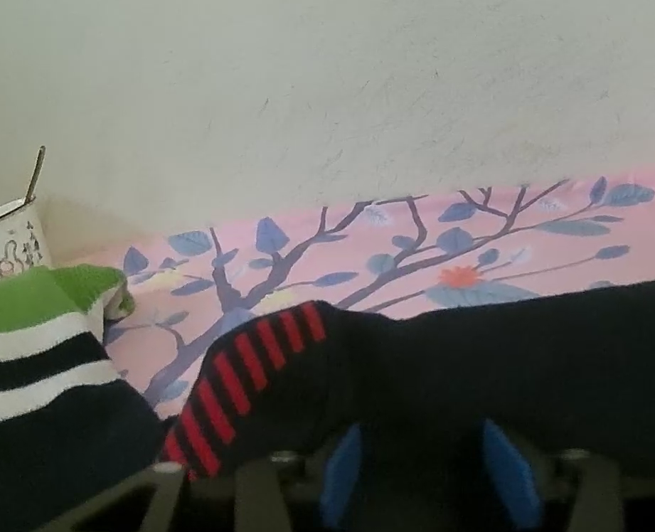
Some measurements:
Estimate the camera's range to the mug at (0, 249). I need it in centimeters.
37.5
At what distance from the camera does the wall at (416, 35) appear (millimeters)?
352
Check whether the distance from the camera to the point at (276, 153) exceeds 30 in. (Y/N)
N
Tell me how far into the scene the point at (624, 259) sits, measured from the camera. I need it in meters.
0.278
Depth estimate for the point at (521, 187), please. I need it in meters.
0.389
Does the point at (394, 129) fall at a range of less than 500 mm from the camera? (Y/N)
Y
